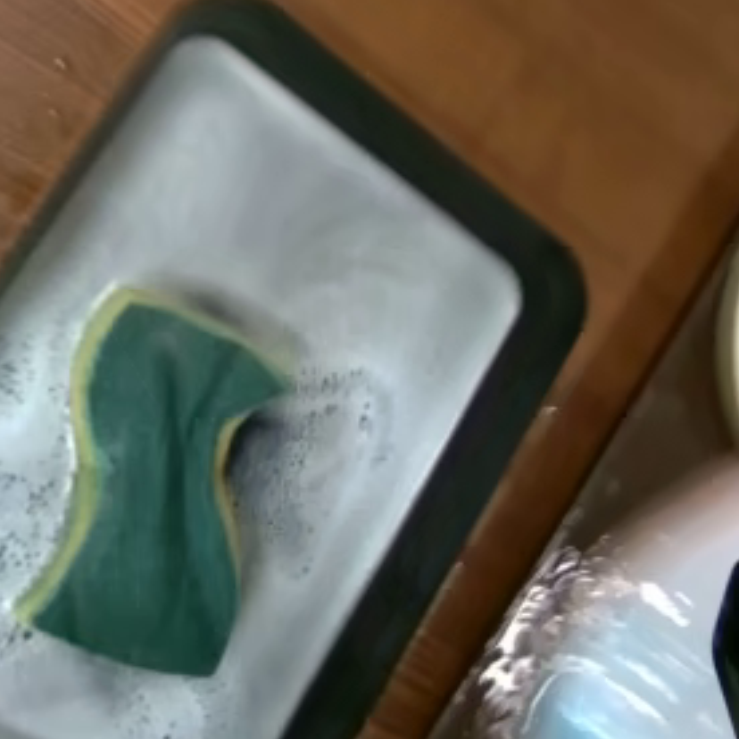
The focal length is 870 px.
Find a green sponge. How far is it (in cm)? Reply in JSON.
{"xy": [132, 595], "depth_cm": 27.9}
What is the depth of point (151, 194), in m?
0.30
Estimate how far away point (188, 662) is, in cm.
28.5
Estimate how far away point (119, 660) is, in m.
0.28
